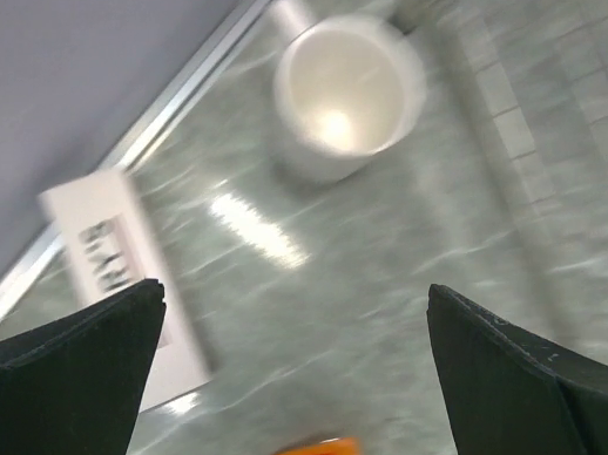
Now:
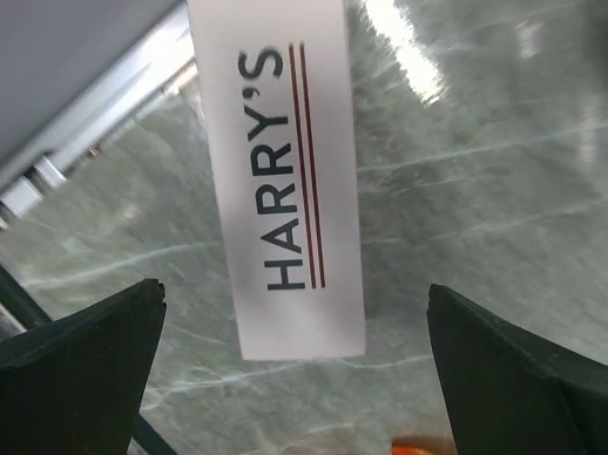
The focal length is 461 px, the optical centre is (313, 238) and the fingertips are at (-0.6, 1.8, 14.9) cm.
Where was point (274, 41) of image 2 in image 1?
[105, 217]
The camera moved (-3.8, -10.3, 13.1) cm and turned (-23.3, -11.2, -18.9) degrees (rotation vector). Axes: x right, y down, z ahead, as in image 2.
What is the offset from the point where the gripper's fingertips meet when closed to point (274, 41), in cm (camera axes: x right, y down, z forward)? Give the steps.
Same point in image 1: (105, 217)
Lens distortion: small
Without the rotation = (105, 217) rotated by (23.3, 11.2, 18.9) degrees = (236, -34)
Disparity in y = -34 - 41 = -75 px
Pixels from centre = -34 - 238 = -272 px
Depth = (focal length · move down - pixels from centre · move ahead) / disparity = (461 · (-10.3) - (-272) · 13.1) / (-75) = (-4748.3 - (-3563.2)) / (-75) = -1185.1 / (-75) = 15.8 cm
Right of the camera = (x - centre x) · depth / focal length = (274 - 313) · 15.8 / 461 = -1.3 cm
Down from the camera = (y - centre y) · depth / focal length = (41 - 238) · 15.8 / 461 = -6.8 cm
From the fingertips = (right, down, depth) - fingertips = (-1.3, -6.8, 15.8) - (-0.6, 1.8, 14.9) = (-0.7, -8.6, 0.9) cm
Would the fingertips close on that exact spot? no
